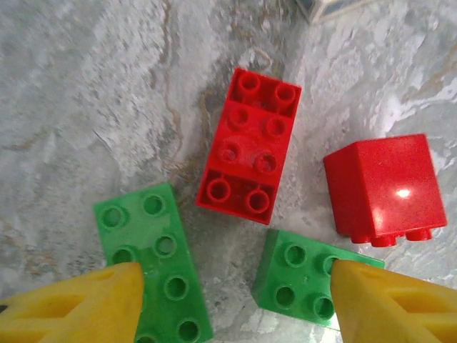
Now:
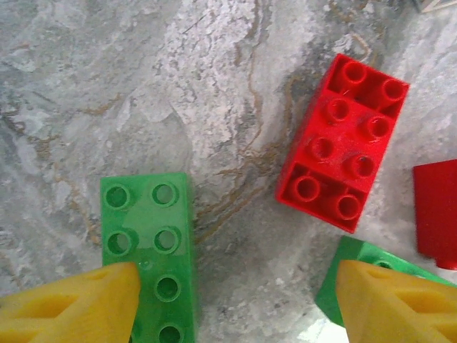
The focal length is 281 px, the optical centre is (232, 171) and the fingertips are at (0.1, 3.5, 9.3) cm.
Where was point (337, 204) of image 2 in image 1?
[248, 200]
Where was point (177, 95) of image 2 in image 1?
[99, 122]
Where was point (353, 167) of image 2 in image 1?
[260, 165]
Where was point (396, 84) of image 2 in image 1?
[287, 88]
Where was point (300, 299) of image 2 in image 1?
[237, 293]
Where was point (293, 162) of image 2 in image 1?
[207, 168]
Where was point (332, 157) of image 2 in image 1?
[240, 159]
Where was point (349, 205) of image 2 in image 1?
[260, 199]
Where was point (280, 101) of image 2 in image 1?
[197, 115]
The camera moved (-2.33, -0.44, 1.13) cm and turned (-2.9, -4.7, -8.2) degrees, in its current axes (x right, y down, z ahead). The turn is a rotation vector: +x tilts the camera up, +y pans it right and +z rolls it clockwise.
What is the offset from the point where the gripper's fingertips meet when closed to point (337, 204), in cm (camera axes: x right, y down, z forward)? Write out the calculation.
Same point in image 1: (248, 200)
Lens distortion: small
With the camera's turn undone = (248, 200) rotated by (2.9, 4.7, 8.2) degrees = (268, 190)
Parallax in x = 268 - 337 = -69 px
Pixels from centre = 268 - 232 = 36 px
Depth = (focal length * move right - pixels from centre * move ahead) / parallax = (281 * (-2.33) - 36 * 1.13) / (-69) = (-654.73 - 40.68) / (-69) = -695.41 / (-69) = 10.1 cm
Right of the camera = (x - centre x) * depth / focal length = (337 - 232) * 10.1 / 281 = 3.8 cm
Down from the camera = (y - centre y) * depth / focal length = (204 - 171) * 10.1 / 281 = 1.2 cm
Offset = (right, down, depth) - fingertips = (3.8, 1.2, 10.1) - (0.1, 3.5, 9.3) = (3.7, -2.3, 0.8) cm
Would the fingertips close on that exact spot? no
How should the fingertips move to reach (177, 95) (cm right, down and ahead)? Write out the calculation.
Same point in image 1: (99, 122)
Lens distortion: small
With the camera's turn undone = (99, 122) rotated by (2.9, 4.7, 8.2) degrees = (134, 93)
Parallax in x = 134 - 177 = -43 px
Pixels from centre = 134 - 232 = -98 px
Depth = (focal length * move right - pixels from centre * move ahead) / parallax = (281 * (-2.33) - (-98) * 1.13) / (-43) = (-654.73 - (-110.74)) / (-43) = -543.99 / (-43) = 12.7 cm
Right of the camera = (x - centre x) * depth / focal length = (177 - 232) * 12.7 / 281 = -2.5 cm
Down from the camera = (y - centre y) * depth / focal length = (95 - 171) * 12.7 / 281 = -3.4 cm
Offset = (right, down, depth) - fingertips = (-2.5, -3.4, 12.7) - (0.1, 3.5, 9.3) = (-2.6, -6.9, 3.4) cm
Would the fingertips close on that exact spot? no
